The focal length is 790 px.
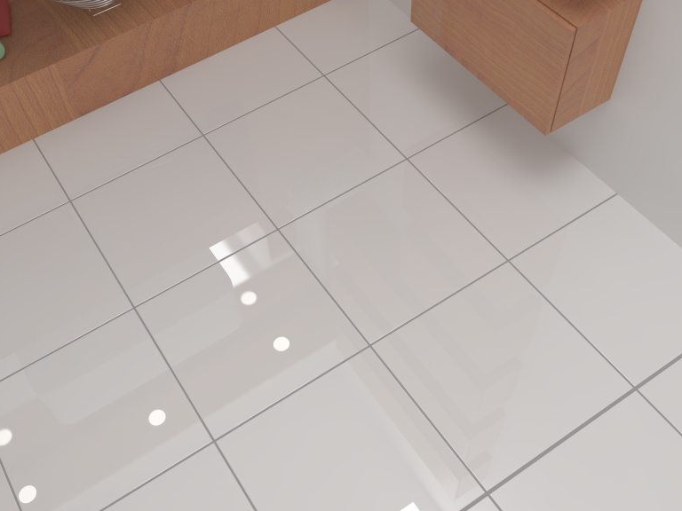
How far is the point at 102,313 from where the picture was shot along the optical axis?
153cm

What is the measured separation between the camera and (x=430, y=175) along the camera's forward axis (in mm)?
1706

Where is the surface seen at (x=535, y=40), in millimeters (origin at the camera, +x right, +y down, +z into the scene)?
(336, -373, 1376)

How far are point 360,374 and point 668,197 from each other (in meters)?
0.68

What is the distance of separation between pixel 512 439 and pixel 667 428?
26 cm

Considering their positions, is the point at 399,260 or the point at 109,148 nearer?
the point at 399,260

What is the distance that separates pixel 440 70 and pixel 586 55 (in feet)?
1.85

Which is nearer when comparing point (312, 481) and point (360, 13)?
point (312, 481)

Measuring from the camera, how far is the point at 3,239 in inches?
64.9

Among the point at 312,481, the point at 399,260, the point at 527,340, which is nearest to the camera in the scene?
the point at 312,481

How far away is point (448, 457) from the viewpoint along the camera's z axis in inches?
53.0

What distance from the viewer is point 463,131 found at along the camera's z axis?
1.77m

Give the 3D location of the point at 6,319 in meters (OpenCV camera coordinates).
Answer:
(-0.66, 0.13, 1.53)

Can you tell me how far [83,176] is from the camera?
1742mm

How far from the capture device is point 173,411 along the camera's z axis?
141cm

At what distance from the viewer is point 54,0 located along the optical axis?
5.48ft

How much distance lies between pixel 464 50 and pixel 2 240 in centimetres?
104

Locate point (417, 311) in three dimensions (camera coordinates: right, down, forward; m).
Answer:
(0.15, 0.11, 1.51)

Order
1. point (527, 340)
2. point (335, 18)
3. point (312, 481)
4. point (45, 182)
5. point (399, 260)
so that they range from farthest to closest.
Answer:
point (335, 18)
point (45, 182)
point (399, 260)
point (527, 340)
point (312, 481)

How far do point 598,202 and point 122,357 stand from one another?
3.29 ft

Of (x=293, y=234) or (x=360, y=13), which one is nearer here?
(x=293, y=234)

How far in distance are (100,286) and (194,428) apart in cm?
38

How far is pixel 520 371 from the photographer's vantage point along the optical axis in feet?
4.70
